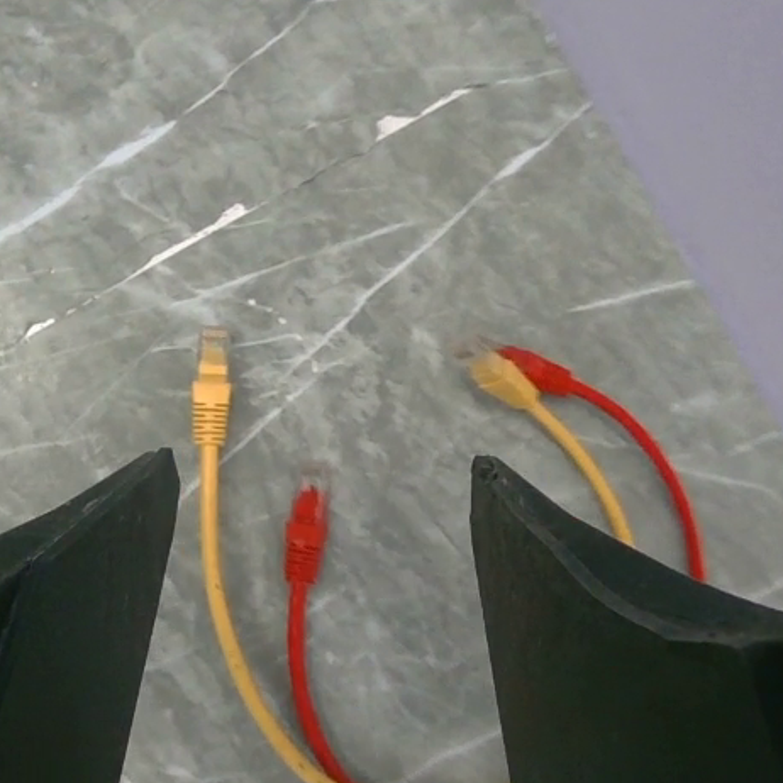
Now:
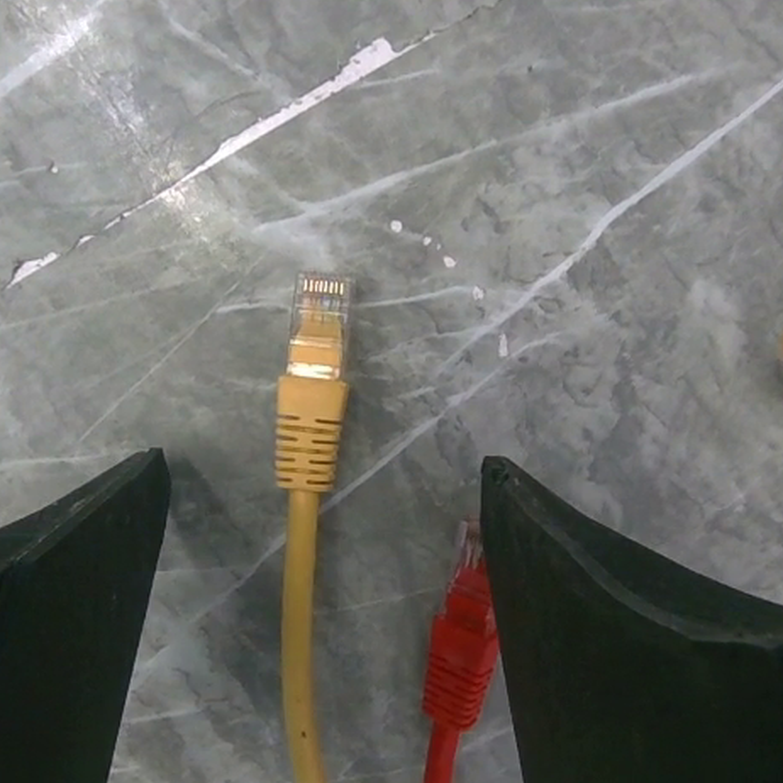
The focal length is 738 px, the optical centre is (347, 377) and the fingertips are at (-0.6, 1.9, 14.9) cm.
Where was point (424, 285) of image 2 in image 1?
[269, 334]
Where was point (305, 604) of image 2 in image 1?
[213, 524]
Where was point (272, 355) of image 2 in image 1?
[184, 375]
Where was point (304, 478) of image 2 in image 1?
[210, 436]
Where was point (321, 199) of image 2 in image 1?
[209, 287]
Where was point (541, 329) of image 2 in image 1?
[335, 356]
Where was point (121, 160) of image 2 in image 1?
[93, 266]
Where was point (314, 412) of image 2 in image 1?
[214, 399]
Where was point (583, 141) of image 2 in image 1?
[349, 256]
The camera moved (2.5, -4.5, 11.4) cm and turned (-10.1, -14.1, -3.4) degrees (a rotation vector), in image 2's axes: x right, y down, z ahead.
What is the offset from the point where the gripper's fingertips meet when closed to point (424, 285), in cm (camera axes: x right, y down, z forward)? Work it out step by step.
Same point in image 1: (269, 334)
Lens distortion: small
Without the rotation = (269, 334) rotated by (10.1, 14.1, 3.4) degrees = (459, 200)
Parallax in y = 200 - 285 = -85 px
Pixels from centre = 200 - 377 = -177 px
Depth = (focal length × move down - pixels from centre × move ahead) / parallax = (738 × (-4.5) - (-177) × 11.4) / (-85) = (-3321 - (-2017.8)) / (-85) = -1303.2 / (-85) = 15.3 cm
Right of the camera = (x - centre x) × depth / focal length = (424 - 347) × 15.3 / 738 = 1.6 cm
Down from the camera = (y - centre y) × depth / focal length = (285 - 377) × 15.3 / 738 = -1.9 cm
Offset = (right, down, depth) - fingertips = (1.6, -1.9, 15.3) - (-0.6, 1.9, 14.9) = (2.2, -3.8, 0.4) cm
Between the fingers? no
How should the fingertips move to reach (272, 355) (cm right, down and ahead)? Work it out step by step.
Same point in image 1: (184, 375)
Lens distortion: small
Without the rotation = (184, 375) rotated by (10.1, 14.1, 3.4) degrees = (372, 240)
Parallax in y = 240 - 355 = -115 px
Pixels from centre = 240 - 377 = -137 px
Depth = (focal length × move down - pixels from centre × move ahead) / parallax = (738 × (-4.5) - (-137) × 11.4) / (-115) = (-3321 - (-1561.8)) / (-115) = -1759.2 / (-115) = 15.3 cm
Right of the camera = (x - centre x) × depth / focal length = (272 - 347) × 15.3 / 738 = -1.6 cm
Down from the camera = (y - centre y) × depth / focal length = (355 - 377) × 15.3 / 738 = -0.5 cm
Offset = (right, down, depth) - fingertips = (-1.6, -0.5, 15.3) - (-0.6, 1.9, 14.9) = (-1.0, -2.4, 0.4) cm
Between the fingers? no
